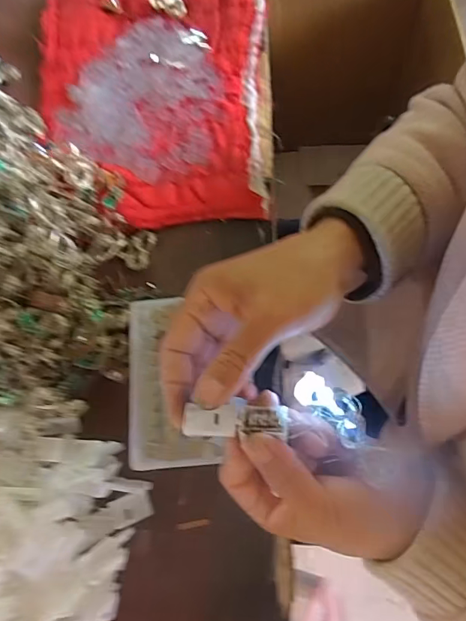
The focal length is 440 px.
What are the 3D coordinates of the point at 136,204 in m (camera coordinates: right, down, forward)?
(-0.085, -0.097, 0.402)

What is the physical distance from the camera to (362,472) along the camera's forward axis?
244 millimetres

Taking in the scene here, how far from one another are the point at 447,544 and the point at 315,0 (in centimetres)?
88.9

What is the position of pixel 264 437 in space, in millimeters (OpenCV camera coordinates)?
(17, 65, 229)

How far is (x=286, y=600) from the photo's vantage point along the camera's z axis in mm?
319

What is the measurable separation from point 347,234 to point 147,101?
0.927 feet

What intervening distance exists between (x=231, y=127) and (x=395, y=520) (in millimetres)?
353

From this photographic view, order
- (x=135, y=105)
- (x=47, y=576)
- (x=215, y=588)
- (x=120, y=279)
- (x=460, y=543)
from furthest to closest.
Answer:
1. (x=135, y=105)
2. (x=120, y=279)
3. (x=215, y=588)
4. (x=47, y=576)
5. (x=460, y=543)

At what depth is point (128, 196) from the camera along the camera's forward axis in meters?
0.40

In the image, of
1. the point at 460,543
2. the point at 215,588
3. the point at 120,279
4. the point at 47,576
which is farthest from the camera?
the point at 120,279

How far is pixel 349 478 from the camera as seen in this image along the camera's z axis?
0.24m

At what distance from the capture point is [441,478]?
256mm

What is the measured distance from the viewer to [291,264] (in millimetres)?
236

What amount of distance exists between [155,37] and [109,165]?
15.2 centimetres

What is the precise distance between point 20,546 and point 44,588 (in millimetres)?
32

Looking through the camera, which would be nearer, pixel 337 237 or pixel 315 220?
pixel 337 237

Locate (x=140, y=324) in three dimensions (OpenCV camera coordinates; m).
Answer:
(-0.075, 0.011, 0.369)

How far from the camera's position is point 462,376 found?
0.741ft

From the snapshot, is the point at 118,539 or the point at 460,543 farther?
the point at 118,539

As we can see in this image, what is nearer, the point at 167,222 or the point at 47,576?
the point at 47,576

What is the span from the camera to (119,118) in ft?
1.41

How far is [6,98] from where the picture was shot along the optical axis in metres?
0.44

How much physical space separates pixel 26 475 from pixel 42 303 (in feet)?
0.42
